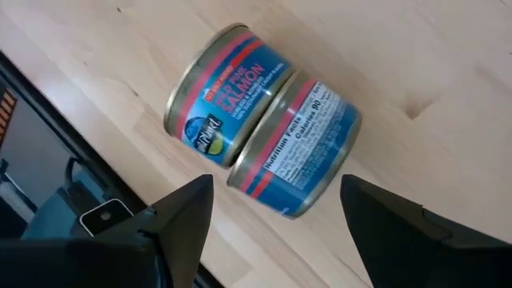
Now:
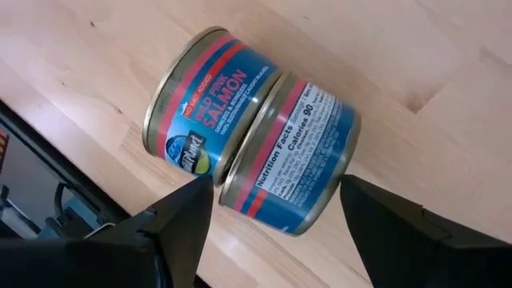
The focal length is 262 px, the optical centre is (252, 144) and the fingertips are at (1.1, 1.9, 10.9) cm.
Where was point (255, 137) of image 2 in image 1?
[266, 125]
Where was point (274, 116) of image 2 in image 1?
[285, 108]
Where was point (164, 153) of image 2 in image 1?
[182, 132]
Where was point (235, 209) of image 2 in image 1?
[241, 189]
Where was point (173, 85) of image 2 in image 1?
[198, 71]
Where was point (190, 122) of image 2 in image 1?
[210, 106]
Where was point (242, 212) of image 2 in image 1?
[246, 193]
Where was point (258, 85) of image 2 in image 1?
[273, 78]
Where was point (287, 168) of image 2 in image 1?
[293, 153]
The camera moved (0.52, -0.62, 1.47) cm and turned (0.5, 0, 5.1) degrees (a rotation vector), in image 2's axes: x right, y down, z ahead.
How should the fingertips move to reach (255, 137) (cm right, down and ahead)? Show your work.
Same point in image 1: (266, 125)
Lens distortion: small
Corrected for the turn = (266, 125) rotated by (-0.5, 0, -5.1) degrees = (264, 126)
Shift in y = 126 - 137 = -11 px
Pixels from centre = 126 - 144 = -18 px
Depth = (focal length × move down - pixels from centre × move ahead) / shift = (262 × (-0.62) - (-18) × 1.47) / (-11) = (-162.44 - (-26.46)) / (-11) = -135.98 / (-11) = 12.4 cm
Right of the camera = (x - centre x) × depth / focal length = (255 - 252) × 12.4 / 262 = 0.1 cm
Down from the camera = (y - centre y) × depth / focal length = (137 - 144) × 12.4 / 262 = -0.3 cm
From the fingertips = (right, down, depth) - fingertips = (0.1, -0.3, 12.4) - (1.1, 1.9, 10.9) = (-1.0, -2.2, 1.5) cm
Between the fingers? no
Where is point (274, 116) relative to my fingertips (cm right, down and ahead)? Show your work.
Same point in image 1: (285, 108)
Lens distortion: small
Corrected for the turn = (285, 108) rotated by (-0.5, 0, -5.1) degrees = (282, 108)
Shift in x = 282 - 274 = 8 px, too small to triangulate
Depth ≈ 11.4 cm
Right of the camera = (x - centre x) × depth / focal length = (274 - 252) × 11.4 / 262 = 1.0 cm
Down from the camera = (y - centre y) × depth / focal length = (116 - 144) × 11.4 / 262 = -1.2 cm
From the fingertips = (right, down, depth) - fingertips = (1.0, -1.2, 11.4) - (1.1, 1.9, 10.9) = (-0.1, -3.1, 0.5) cm
Between the fingers? no
